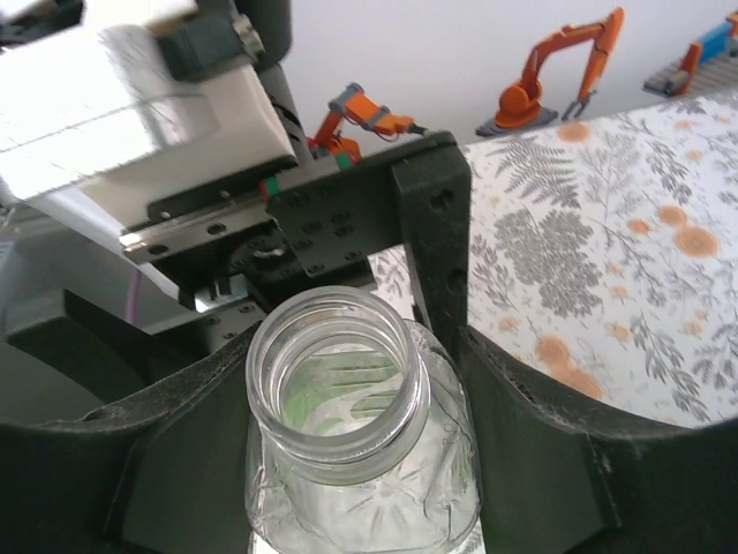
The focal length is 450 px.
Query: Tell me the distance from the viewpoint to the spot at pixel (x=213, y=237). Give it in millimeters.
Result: About 147 mm.
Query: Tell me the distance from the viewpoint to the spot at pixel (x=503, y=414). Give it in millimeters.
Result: About 99 mm.
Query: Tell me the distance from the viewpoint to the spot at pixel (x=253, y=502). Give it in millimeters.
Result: About 112 mm.
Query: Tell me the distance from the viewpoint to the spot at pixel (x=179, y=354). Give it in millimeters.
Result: About 173 mm.
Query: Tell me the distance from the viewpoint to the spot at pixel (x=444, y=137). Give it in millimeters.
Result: About 134 mm.
